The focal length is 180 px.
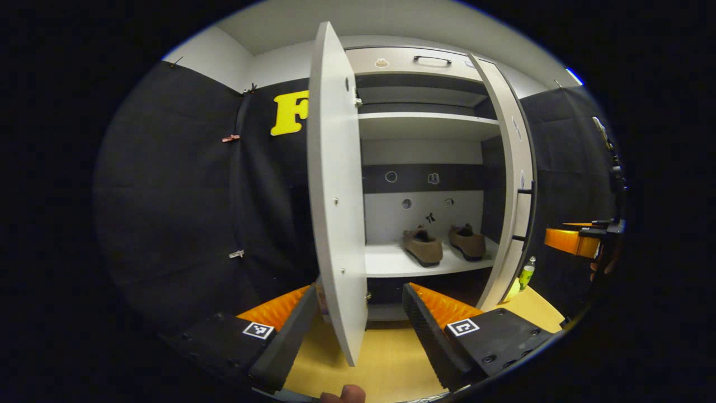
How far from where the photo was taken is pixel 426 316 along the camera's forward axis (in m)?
0.09

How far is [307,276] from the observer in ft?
3.03

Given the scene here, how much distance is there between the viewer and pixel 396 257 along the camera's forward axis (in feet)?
1.67

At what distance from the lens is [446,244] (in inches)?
22.20

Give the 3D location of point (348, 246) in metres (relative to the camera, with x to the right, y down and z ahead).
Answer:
(-0.015, 0.068, 0.246)

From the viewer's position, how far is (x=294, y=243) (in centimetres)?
90.1

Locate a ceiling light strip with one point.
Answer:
[574, 76]

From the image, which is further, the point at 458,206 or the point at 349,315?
the point at 458,206

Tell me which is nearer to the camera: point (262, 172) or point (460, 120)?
point (460, 120)

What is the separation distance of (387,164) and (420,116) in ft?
0.92

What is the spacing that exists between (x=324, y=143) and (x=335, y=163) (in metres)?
0.04

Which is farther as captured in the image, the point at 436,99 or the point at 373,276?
the point at 436,99

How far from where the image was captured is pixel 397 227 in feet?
2.25

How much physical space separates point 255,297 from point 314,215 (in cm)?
106.2

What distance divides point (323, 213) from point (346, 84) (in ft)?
0.93

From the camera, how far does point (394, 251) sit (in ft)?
1.84

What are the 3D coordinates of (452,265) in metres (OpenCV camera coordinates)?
(0.255, 0.188, 0.412)

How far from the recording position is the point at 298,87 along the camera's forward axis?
0.81 metres
